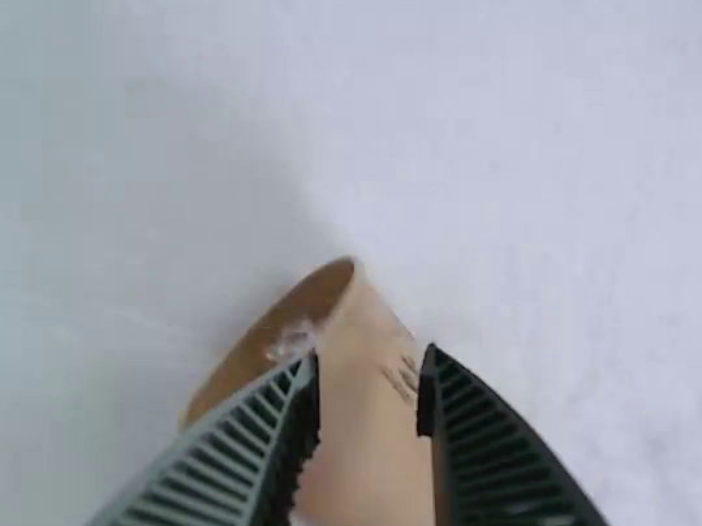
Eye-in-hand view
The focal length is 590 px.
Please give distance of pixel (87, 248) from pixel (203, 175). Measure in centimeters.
I'd say 5.5 cm.
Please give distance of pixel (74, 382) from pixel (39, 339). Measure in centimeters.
I'd say 2.2 cm.
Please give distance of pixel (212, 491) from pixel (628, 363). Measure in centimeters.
I'd say 16.6 cm.
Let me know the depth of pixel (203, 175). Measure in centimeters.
I'd estimate 22.0 cm.
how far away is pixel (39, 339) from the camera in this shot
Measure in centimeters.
Roughly 23.6 cm.
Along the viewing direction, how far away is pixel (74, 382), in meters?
The depth is 0.235 m.
